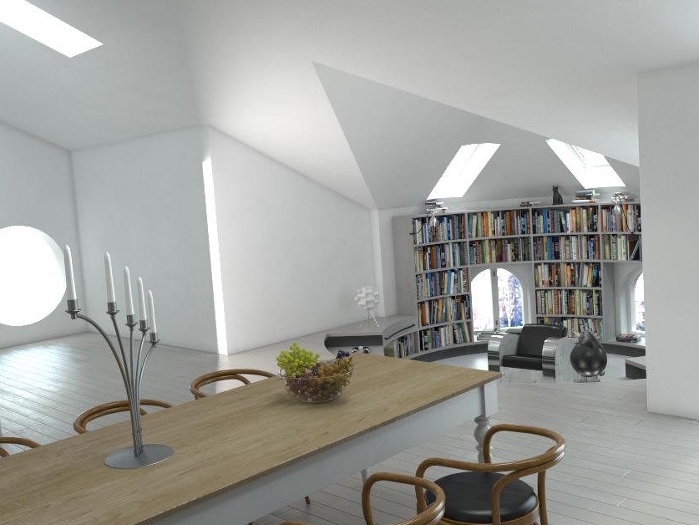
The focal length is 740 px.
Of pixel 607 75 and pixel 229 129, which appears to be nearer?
pixel 607 75

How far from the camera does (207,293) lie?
337 inches

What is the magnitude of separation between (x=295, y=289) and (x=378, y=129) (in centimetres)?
237

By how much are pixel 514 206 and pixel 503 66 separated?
533 cm

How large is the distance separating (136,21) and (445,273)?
5802 millimetres

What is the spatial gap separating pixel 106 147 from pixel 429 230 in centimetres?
452

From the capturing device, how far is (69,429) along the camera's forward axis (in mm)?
5978

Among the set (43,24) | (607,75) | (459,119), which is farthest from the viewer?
(459,119)

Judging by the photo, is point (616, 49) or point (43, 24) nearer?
point (616, 49)

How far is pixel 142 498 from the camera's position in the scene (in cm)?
246

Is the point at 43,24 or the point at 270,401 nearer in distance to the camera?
the point at 270,401

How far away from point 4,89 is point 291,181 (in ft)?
11.5

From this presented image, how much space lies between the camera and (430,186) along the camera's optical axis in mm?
10153

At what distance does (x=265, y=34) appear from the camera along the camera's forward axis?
5870 mm

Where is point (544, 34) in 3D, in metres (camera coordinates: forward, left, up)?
(5.06, -1.32, 1.54)

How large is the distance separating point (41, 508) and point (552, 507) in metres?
2.70

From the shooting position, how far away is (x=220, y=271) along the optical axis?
8.34 metres

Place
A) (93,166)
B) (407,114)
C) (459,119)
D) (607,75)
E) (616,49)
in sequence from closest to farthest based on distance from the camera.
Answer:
(616,49), (607,75), (407,114), (459,119), (93,166)

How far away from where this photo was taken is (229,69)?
666 cm

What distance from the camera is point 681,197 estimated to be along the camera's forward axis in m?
5.19

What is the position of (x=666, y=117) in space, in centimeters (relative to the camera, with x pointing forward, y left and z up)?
(520, -219, 100)

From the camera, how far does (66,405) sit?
6728 millimetres

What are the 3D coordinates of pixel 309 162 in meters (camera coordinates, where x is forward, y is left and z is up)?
(8.73, 0.48, 1.18)
